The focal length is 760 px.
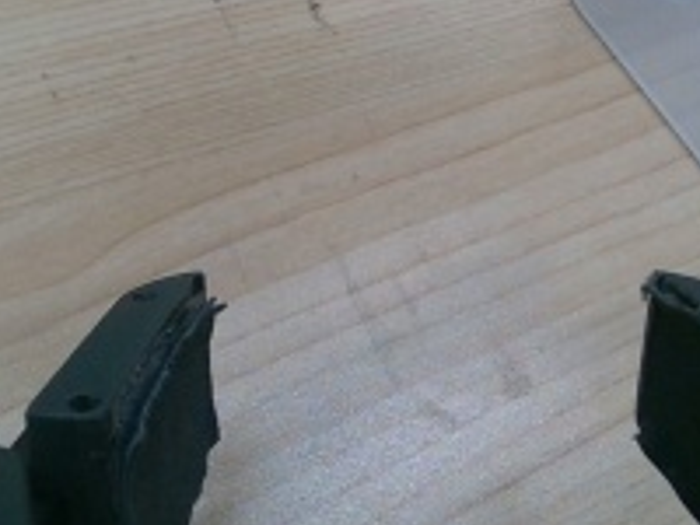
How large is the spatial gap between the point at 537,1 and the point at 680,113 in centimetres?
4.5

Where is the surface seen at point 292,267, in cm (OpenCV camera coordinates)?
(-1.1, 0.1, 15.0)

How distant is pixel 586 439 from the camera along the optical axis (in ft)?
0.451

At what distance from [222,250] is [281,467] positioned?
0.045 m

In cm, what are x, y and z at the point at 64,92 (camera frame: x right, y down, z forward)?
(-6.2, -3.7, 16.6)

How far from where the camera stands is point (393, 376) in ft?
0.460

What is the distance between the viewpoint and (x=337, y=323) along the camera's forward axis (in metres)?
0.145

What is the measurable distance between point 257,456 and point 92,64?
9.7cm

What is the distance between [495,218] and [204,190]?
60 mm

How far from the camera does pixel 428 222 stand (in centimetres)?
15.7

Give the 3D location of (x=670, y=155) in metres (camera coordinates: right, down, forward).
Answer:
(0.072, -0.024, 0.171)

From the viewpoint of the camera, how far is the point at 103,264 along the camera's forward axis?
14.7 cm

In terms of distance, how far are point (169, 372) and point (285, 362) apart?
0.060 meters

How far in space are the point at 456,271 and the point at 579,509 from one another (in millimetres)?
50

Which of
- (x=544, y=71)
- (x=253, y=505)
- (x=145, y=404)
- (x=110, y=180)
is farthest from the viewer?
(x=544, y=71)

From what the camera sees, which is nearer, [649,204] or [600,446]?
[600,446]

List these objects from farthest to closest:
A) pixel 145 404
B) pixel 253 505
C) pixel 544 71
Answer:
1. pixel 544 71
2. pixel 253 505
3. pixel 145 404

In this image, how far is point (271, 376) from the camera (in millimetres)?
139

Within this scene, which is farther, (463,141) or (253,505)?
(463,141)

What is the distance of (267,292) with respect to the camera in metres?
0.147

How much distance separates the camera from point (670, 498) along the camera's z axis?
0.436 feet

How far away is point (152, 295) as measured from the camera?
0.092 m
